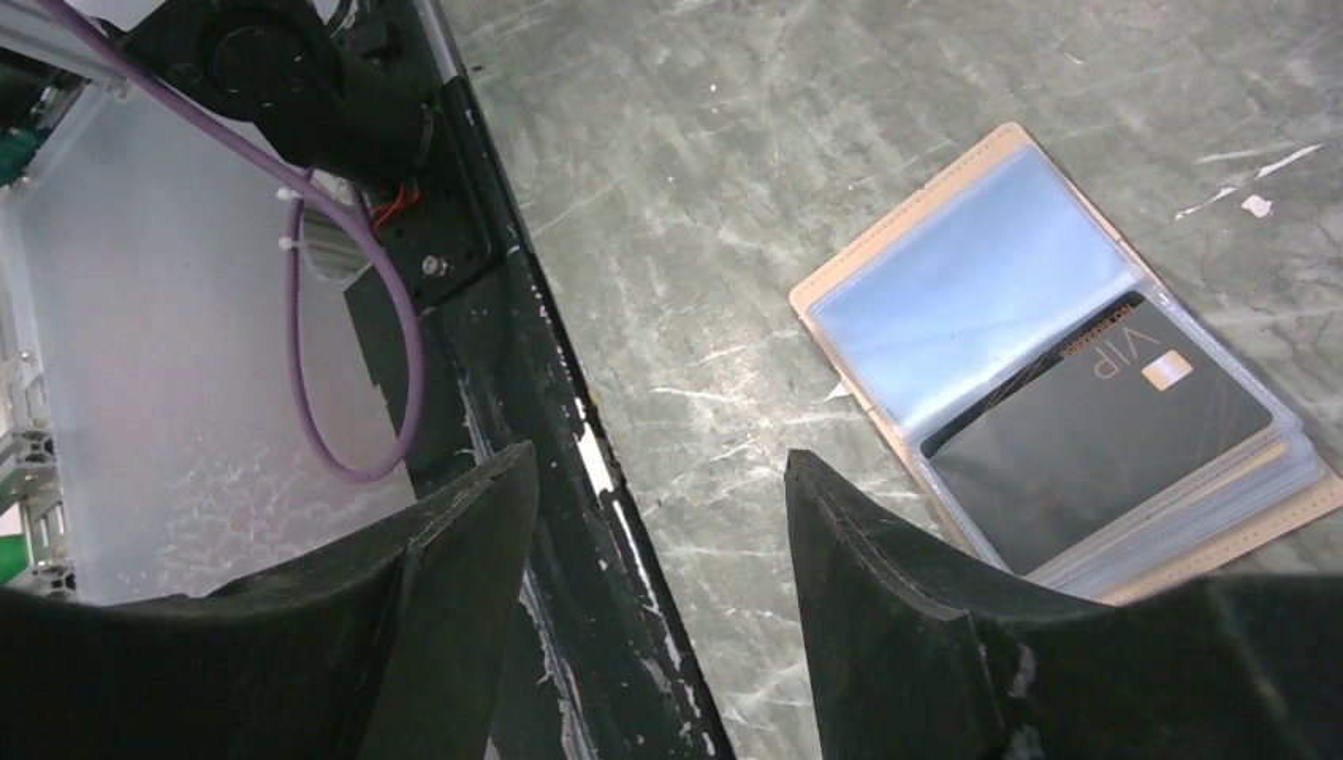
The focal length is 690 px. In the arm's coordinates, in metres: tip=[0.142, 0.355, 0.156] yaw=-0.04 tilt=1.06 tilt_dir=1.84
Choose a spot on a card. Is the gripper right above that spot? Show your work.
Card: pixel (1122, 410)
Where the gripper would land: (840, 459)
Gap right in the image ≈ 0.095 m
Gap up in the image ≈ 0.015 m
Image right, in the arm's axes = (cos(yaw), sin(yaw)) = (cos(-0.04), sin(-0.04)) = (0.999, -0.040)
Image up, in the arm's axes = (-sin(yaw), cos(yaw)) = (0.040, 0.999)
Move = gap right · image right + gap up · image up = 0.095 · (0.999, -0.040) + 0.015 · (0.040, 0.999) = (0.096, 0.011) m
New position = tip + move = (0.142, 0.355) + (0.096, 0.011) = (0.238, 0.366) m
Distance to move = √(0.096² + 0.011²) = 0.097 m
Lined up (within 0.02 m)? 0.097 ≥ 0.02, so no
